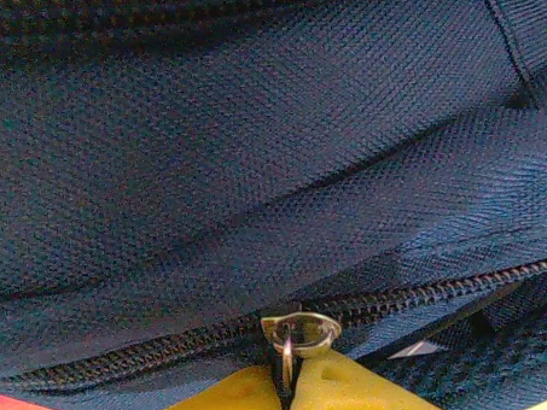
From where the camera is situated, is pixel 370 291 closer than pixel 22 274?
No

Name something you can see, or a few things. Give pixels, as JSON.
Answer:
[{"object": "small metal zip-pull ring", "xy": [298, 333]}]

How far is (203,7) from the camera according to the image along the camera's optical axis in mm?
76

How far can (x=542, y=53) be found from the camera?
0.100 meters

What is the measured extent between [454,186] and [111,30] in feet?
0.223

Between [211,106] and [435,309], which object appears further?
[435,309]

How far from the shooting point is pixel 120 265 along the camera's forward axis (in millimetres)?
82

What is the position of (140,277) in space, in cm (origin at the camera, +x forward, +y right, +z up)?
(8.3, -2.3, -1.3)

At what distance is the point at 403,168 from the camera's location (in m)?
0.092

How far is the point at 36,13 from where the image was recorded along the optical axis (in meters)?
0.070

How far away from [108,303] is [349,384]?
0.043 m

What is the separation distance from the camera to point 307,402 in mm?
72

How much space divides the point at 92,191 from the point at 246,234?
0.027 meters

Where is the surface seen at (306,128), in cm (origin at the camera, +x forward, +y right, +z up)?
(8.5, 0.6, 1.4)

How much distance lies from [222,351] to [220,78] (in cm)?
5.5

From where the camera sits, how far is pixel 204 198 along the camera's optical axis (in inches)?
3.27

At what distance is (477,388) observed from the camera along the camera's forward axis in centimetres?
11.5
